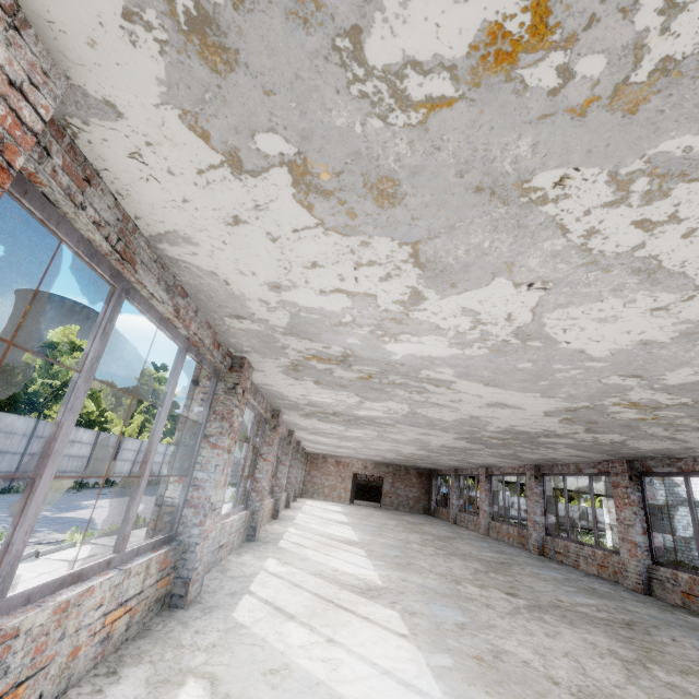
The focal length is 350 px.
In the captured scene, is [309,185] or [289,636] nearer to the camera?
[309,185]

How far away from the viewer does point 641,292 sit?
248cm

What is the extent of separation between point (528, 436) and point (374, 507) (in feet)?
66.4

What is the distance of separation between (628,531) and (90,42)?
13020 millimetres

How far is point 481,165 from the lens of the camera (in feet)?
5.59

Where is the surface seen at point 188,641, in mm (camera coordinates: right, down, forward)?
(-1589, 2882, 3447)

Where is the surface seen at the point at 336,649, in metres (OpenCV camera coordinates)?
(-0.13, 3.19, 3.71)

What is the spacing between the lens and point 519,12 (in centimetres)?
116

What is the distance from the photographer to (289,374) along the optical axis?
585 centimetres

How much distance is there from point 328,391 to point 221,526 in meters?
2.95

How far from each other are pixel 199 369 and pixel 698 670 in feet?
25.4

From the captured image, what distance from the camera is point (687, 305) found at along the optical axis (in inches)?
101

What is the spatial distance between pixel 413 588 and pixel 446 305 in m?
5.83

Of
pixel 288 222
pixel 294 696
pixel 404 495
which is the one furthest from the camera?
pixel 404 495

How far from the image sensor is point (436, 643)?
13.7ft

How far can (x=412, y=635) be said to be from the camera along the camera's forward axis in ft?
14.2

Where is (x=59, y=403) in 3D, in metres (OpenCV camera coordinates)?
(-20.13, 3.75, 24.27)

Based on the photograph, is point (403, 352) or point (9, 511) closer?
point (403, 352)

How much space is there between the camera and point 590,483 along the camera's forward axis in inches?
443

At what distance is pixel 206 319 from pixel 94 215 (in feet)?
6.54

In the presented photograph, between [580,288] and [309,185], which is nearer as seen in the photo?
[309,185]

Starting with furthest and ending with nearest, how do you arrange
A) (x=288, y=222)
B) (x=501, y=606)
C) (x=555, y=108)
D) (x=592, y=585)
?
(x=592, y=585)
(x=501, y=606)
(x=288, y=222)
(x=555, y=108)

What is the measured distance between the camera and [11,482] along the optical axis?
60.7ft
